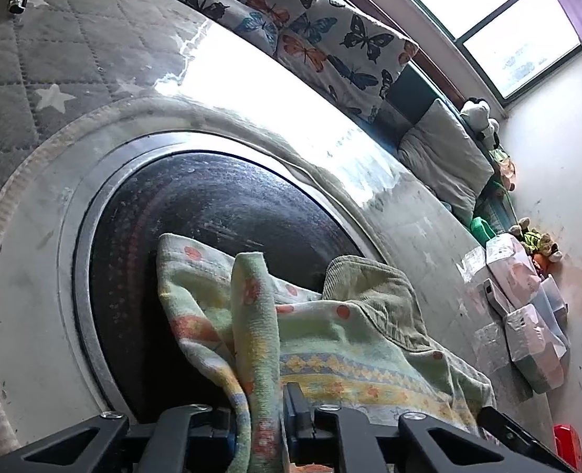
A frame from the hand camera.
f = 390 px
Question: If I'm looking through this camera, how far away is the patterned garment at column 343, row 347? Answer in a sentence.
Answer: From the lens, the patterned garment at column 343, row 347 is about 19.6 centimetres away.

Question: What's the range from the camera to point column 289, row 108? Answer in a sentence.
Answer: The z-distance from the camera to point column 289, row 108 is 38.6 centimetres.

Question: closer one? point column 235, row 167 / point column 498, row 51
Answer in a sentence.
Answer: In the depth comparison of point column 235, row 167 and point column 498, row 51, the closer one is point column 235, row 167.

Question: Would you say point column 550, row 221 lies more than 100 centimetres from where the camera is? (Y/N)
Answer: Y.

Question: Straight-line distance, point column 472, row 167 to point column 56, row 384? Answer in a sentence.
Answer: Going straight from point column 472, row 167 to point column 56, row 384 covers 225.5 centimetres.

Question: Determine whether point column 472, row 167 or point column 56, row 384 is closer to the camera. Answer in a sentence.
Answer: Of point column 472, row 167 and point column 56, row 384, the camera is closer to point column 56, row 384.

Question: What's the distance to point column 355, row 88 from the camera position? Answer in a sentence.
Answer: Looking through the camera, point column 355, row 88 is about 174.1 centimetres away.

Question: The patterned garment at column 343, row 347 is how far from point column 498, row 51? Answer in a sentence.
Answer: The segment joining point column 498, row 51 and the patterned garment at column 343, row 347 has a length of 313.0 centimetres.

